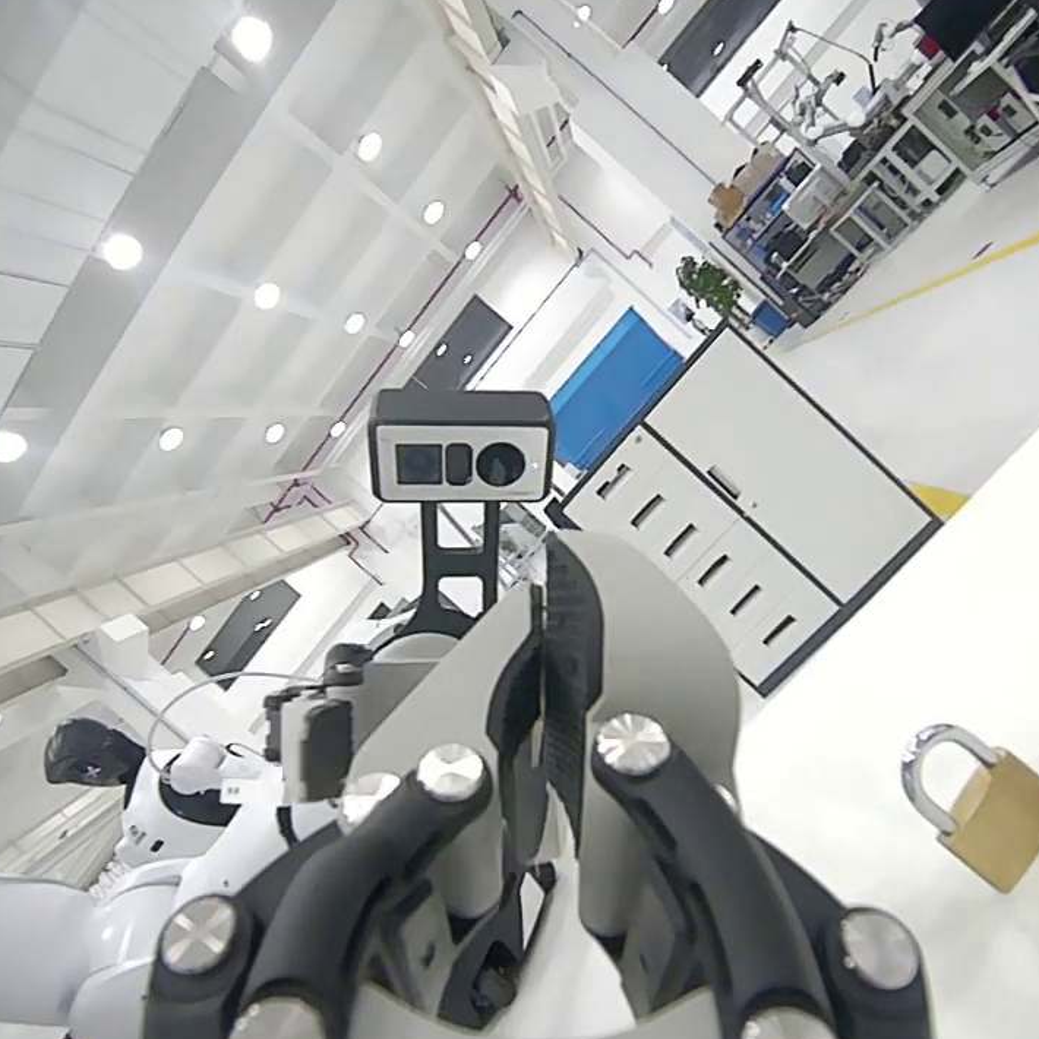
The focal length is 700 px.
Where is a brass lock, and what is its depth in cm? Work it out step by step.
Pixel: (989, 811)
Edge pixels: (940, 843), (1010, 752)
Size in the image = √((1010 - 940)² + (843 - 752)²) = 115 px
True size ≈ 4.4 cm
Depth = focal length × true size / size in the image = 700 × 4.4 / 115 = 26.8 cm
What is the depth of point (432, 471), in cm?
25.0
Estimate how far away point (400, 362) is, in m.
6.481
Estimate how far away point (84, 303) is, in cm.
384.0
